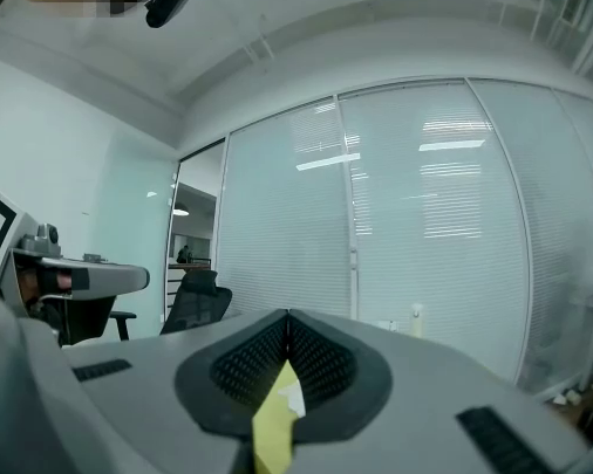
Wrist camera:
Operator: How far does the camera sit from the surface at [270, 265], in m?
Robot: ~1.13 metres
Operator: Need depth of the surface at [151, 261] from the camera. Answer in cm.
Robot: ~149 centimetres
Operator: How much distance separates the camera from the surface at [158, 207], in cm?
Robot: ~159 centimetres
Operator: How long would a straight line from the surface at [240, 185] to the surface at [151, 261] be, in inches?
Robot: ~49 inches
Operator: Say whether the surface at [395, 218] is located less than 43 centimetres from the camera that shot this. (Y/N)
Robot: N
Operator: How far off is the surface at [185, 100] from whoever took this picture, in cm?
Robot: ~186 centimetres
